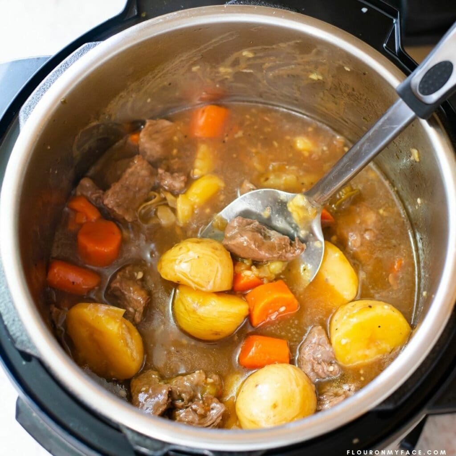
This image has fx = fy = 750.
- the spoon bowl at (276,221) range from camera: 431 mm
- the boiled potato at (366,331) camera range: 393 mm
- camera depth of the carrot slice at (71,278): 405 mm
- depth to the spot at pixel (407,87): 344 mm
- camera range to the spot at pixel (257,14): 386 mm
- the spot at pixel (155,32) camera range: 384 mm
